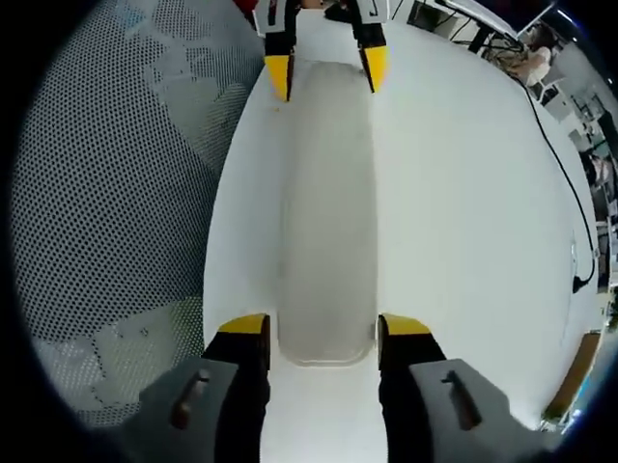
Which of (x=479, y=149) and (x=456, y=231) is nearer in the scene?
(x=456, y=231)

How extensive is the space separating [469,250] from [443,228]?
35 millimetres

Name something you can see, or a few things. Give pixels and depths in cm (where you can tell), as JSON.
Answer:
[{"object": "black cable", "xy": [576, 195]}, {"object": "grey mesh chair", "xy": [116, 194]}, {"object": "case", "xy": [326, 194], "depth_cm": 12.8}]

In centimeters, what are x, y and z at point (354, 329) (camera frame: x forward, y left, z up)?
(10.5, -2.1, -5.9)

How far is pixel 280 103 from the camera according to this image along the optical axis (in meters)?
0.169

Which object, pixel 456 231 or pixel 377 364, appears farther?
pixel 456 231

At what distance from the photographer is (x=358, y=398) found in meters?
0.116

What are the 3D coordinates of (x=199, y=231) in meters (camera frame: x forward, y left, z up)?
(0.163, 0.108, -0.005)

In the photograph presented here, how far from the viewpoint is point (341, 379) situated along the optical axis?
12.0 centimetres

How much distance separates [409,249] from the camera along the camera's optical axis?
0.142 meters

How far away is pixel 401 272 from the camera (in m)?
0.138

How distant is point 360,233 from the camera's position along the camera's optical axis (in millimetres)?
122

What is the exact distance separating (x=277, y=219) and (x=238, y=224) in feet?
0.100

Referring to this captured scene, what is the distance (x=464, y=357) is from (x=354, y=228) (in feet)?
0.533

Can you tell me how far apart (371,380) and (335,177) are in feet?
0.504

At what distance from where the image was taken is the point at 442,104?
0.584ft

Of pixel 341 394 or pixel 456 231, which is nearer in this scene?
pixel 341 394

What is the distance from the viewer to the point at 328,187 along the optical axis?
0.424 ft
